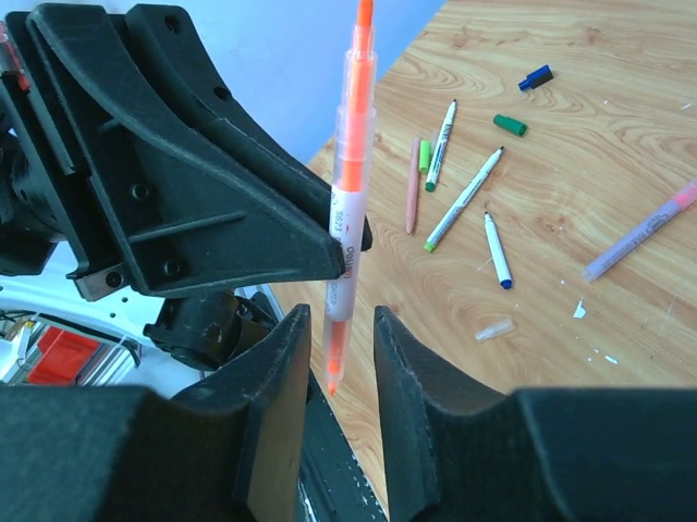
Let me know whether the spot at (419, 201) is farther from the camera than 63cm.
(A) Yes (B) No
B
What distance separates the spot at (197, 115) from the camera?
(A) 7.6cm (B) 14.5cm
B
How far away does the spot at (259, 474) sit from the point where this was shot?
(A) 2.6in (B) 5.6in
A
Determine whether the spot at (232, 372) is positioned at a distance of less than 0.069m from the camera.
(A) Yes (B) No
B
